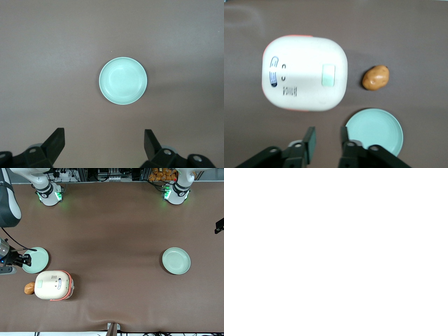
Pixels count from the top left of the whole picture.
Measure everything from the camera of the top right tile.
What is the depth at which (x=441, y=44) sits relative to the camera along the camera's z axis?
449mm

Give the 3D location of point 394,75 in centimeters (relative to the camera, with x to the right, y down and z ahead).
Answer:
(19.3, -3.0, 45.8)

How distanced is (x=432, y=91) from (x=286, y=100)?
46.5 cm

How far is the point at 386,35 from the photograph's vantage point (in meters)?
0.452

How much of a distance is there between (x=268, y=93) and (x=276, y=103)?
2.7cm

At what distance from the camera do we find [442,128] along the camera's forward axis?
0.461 metres

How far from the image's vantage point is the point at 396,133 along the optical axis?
0.451 metres

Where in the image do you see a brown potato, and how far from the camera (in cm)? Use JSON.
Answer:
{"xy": [375, 77], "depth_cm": 40.6}

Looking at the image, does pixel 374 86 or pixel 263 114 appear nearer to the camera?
pixel 374 86

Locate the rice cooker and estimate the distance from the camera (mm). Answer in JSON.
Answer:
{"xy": [305, 73], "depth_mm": 279}

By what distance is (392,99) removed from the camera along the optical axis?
1.514 ft

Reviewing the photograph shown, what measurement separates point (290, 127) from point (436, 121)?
50.8 cm

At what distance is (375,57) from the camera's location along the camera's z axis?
457mm

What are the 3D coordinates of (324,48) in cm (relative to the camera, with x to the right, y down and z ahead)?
(-2.6, -7.4, 28.0)

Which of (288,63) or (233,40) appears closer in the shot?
(288,63)

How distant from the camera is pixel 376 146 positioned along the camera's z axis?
10.3 centimetres

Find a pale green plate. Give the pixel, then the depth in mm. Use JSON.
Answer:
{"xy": [375, 131], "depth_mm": 458}

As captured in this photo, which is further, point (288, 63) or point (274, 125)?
point (274, 125)

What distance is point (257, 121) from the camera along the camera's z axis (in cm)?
47.6

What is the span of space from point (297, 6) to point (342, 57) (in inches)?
11.97
